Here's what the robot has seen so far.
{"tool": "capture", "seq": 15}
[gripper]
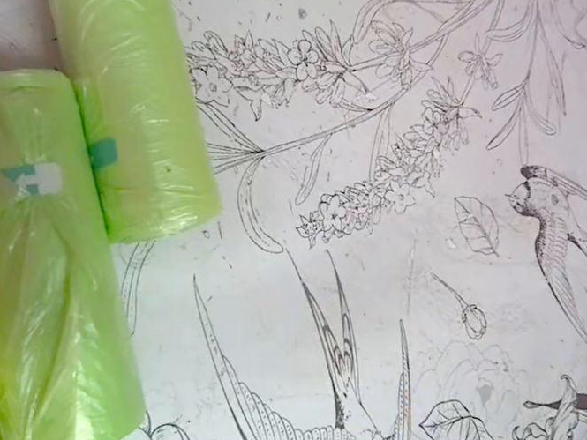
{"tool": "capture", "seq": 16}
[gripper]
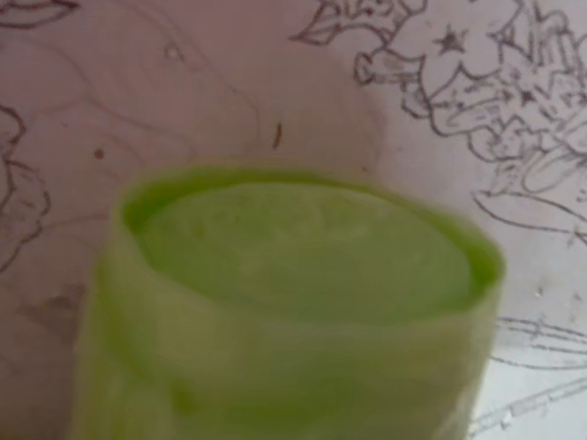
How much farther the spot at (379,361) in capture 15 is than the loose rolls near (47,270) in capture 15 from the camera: 4.9 in.
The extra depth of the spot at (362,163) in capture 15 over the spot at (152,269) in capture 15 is 2.6 in.
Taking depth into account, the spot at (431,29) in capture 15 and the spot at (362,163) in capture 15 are 4.5 in apart.
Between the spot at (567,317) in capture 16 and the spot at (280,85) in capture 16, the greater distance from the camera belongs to the spot at (567,317) in capture 16.
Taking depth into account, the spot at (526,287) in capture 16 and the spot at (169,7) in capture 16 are 3.2 in apart.
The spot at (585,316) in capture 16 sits 4.7 in from the camera.
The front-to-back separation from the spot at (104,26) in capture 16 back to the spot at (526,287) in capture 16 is 1.3 in.
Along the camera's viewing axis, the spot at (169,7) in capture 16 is 3.2 in out.
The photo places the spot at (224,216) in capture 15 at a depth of 12.0 in.
